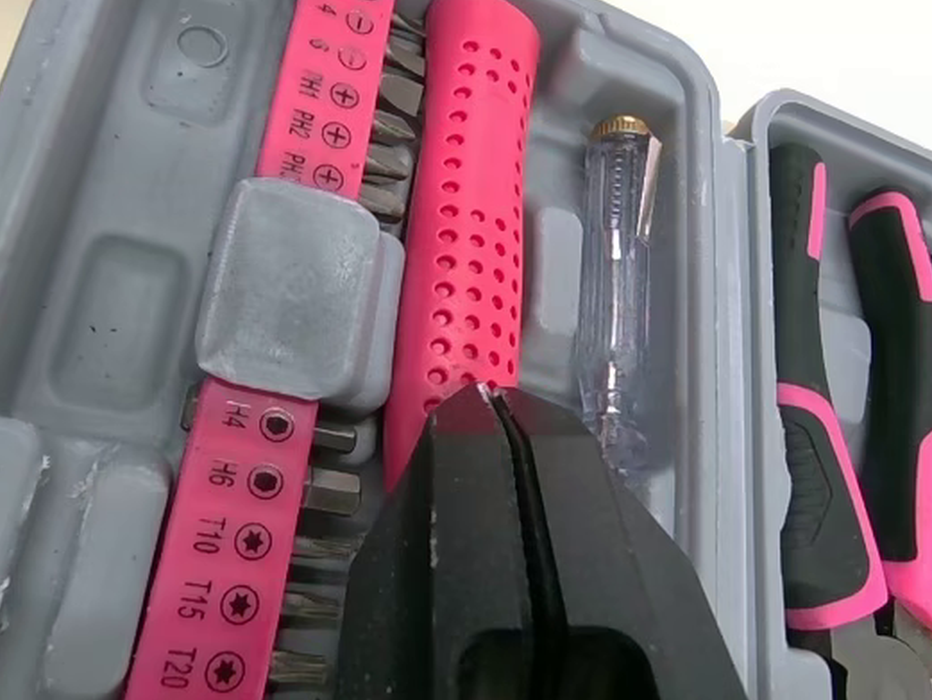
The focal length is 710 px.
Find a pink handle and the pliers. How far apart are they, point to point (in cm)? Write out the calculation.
Pink handle: pixel (464, 188), depth ≈ 11.3 cm
Pliers: pixel (906, 385), depth ≈ 14.7 cm
Offset in the image plane ≈ 10.1 cm
Depth offset = 14.7 − 11.3 = 3.4 cm
Distance = √(offset in the image plane² + depth offset²) = √(10.1² + 3.4²) = 10.7 cm
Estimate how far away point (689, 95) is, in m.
0.13
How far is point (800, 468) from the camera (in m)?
0.13
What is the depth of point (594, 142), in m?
0.13
